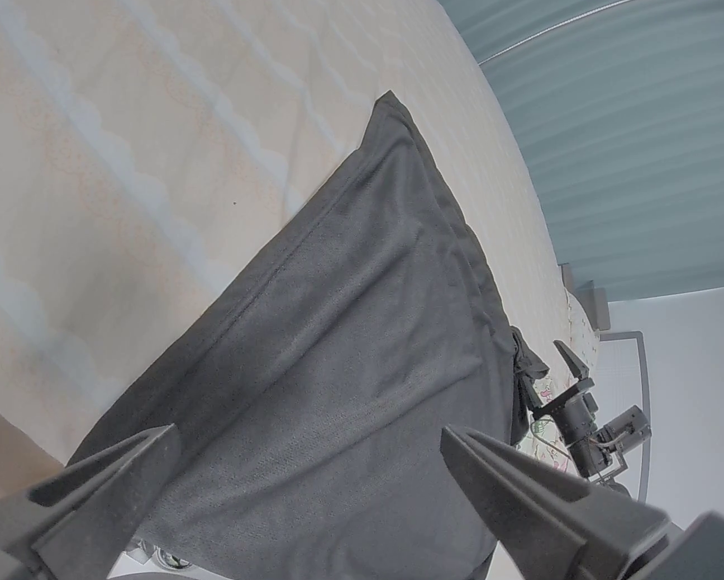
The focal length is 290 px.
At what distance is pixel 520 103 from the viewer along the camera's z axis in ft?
4.092

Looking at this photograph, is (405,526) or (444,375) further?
(444,375)

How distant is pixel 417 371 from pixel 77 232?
0.836ft

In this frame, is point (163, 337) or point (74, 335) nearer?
point (74, 335)

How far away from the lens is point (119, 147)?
0.333ft

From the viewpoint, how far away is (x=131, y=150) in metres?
0.106

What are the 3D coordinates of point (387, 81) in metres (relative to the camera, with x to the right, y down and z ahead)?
(0.041, -0.253, 0.315)

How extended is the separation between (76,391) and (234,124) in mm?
170

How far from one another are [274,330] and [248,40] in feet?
0.716

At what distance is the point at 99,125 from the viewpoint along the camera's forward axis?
93 mm

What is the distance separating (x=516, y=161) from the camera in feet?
3.145

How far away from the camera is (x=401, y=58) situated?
0.372 m

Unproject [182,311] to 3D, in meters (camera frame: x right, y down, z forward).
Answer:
(-0.085, 0.010, 0.121)

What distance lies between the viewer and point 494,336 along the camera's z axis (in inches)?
16.44

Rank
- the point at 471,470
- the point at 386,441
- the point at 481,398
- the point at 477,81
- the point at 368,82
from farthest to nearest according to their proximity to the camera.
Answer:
1. the point at 477,81
2. the point at 481,398
3. the point at 368,82
4. the point at 386,441
5. the point at 471,470

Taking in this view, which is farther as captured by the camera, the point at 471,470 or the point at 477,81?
the point at 477,81

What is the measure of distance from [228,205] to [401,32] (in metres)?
0.509

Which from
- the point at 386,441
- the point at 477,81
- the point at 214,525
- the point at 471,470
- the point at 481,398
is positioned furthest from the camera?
the point at 477,81

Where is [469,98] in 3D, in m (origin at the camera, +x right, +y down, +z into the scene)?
(0.281, -0.466, 0.634)

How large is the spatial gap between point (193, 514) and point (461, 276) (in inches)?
12.87

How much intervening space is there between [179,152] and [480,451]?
0.184m

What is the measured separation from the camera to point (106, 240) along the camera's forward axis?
0.316 ft

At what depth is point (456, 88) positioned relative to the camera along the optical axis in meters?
0.560
